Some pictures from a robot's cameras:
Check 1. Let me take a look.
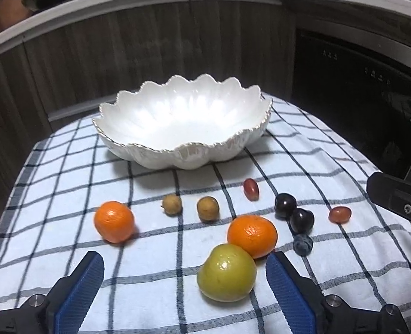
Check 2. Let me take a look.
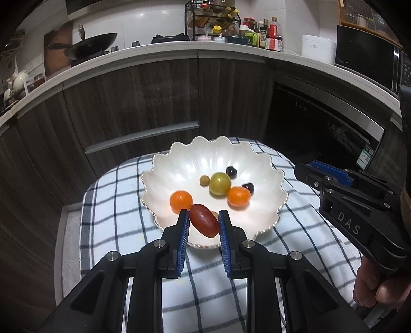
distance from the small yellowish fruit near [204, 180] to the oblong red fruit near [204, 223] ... 0.235 m.
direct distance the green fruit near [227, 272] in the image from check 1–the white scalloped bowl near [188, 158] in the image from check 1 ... 0.144 m.
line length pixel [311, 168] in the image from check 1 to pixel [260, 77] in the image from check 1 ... 0.669 m.
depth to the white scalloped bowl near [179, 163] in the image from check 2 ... 0.373 m.
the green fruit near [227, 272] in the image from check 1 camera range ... 0.150 m.
